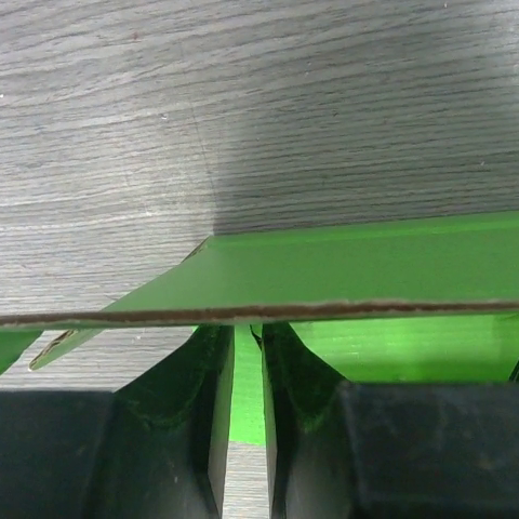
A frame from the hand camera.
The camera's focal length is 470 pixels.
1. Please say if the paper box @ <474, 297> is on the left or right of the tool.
right
